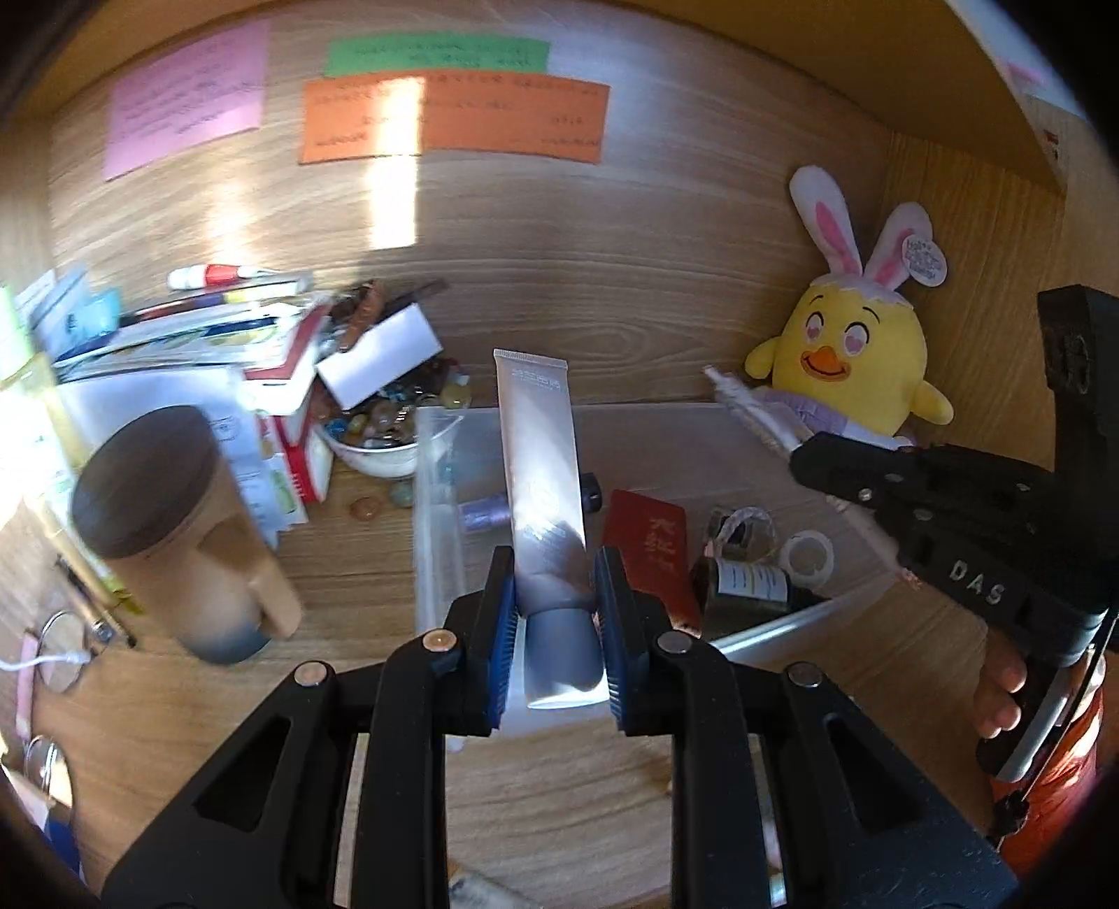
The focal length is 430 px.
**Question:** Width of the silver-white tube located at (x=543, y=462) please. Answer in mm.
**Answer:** 21

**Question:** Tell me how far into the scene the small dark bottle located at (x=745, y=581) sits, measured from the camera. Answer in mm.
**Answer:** 203

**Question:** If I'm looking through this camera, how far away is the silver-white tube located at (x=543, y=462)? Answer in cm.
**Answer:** 13.3

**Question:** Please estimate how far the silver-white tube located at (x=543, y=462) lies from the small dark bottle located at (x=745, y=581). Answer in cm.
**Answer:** 13.9

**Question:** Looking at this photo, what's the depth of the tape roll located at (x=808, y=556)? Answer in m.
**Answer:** 0.237

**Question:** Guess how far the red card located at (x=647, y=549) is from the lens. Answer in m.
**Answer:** 0.251

